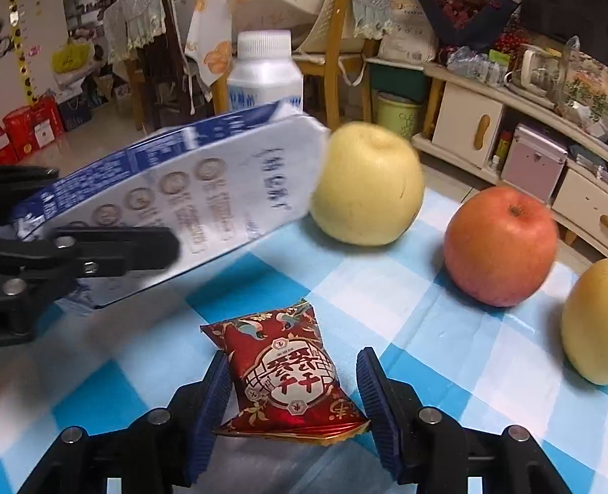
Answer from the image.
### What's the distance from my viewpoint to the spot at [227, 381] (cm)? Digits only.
10.3

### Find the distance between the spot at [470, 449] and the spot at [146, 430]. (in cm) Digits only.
8.5

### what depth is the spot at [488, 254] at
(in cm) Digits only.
14.9

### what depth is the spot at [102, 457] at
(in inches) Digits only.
2.1

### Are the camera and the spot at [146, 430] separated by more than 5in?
No.

